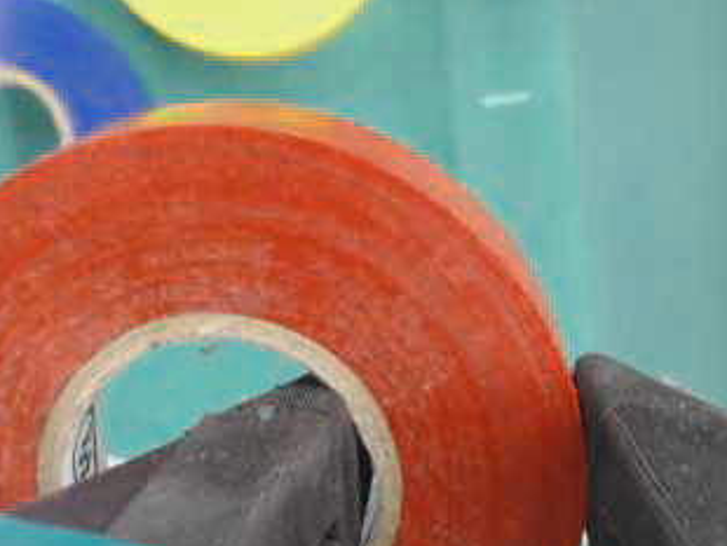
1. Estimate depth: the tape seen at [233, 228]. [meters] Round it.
0.14
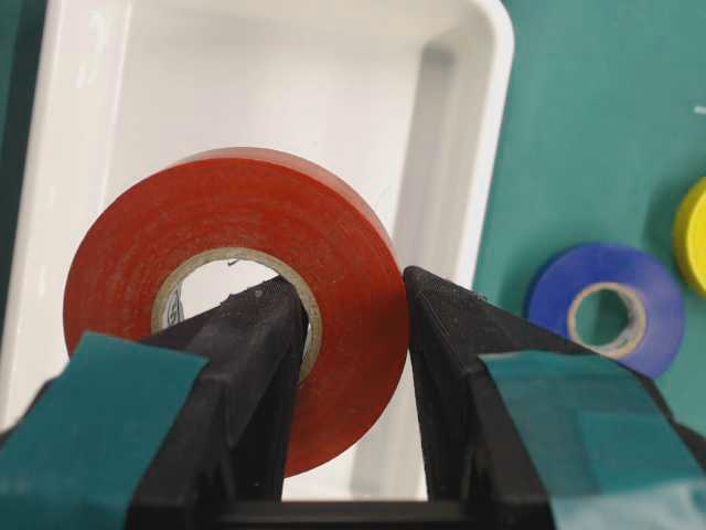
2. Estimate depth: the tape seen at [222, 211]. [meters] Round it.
0.14
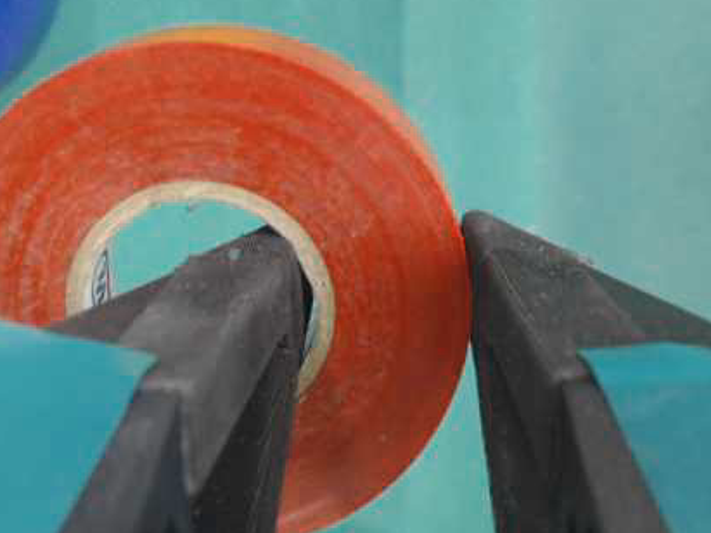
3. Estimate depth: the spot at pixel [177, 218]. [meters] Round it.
0.26
